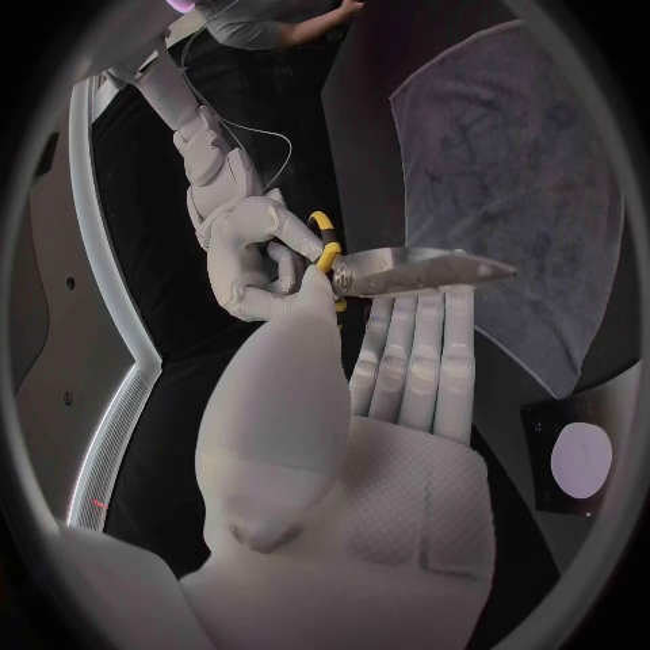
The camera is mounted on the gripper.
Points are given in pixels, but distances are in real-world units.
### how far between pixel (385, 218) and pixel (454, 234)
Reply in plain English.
About 0.197 m apart.

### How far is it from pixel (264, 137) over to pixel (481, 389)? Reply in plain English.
About 1.190 m, straight-line.

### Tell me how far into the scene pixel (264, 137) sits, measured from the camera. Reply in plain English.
It's 0.750 m away.

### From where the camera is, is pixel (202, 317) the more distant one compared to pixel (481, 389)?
yes

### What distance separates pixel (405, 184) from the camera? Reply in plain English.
0.265 m, roughly.

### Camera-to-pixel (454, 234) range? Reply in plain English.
About 0.202 m.

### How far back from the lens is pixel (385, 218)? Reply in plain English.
It's 0.370 m away.

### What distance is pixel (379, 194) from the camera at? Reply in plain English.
Roughly 0.359 m.

